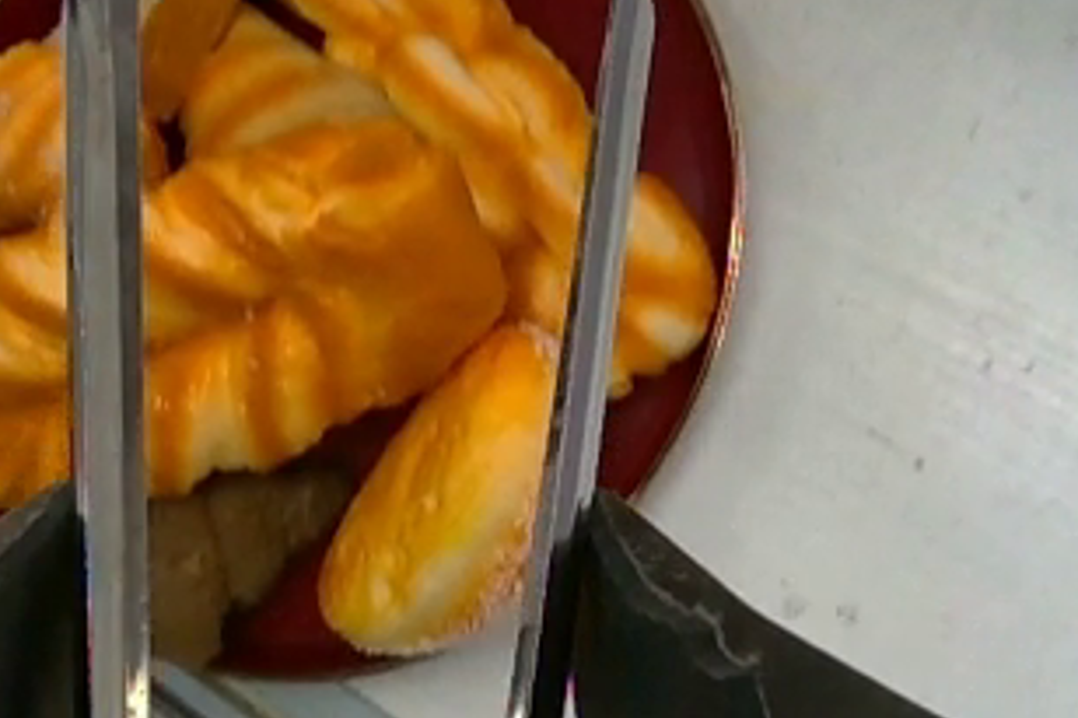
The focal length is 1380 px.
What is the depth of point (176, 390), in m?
0.406
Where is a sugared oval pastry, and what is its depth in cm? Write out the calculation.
Location: (432, 541)
Opposite edges: (375, 653), (548, 340)
Span in pixels = sqrt((548 - 375)^2 + (653 - 340)^2) = 358 px
Actual span ≈ 10.8 cm
Depth = focal length * actual span / span in pixels = 1380 * 10.8 / 358 = 41.6 cm
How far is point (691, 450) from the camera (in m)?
0.425
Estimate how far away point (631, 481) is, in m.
0.414
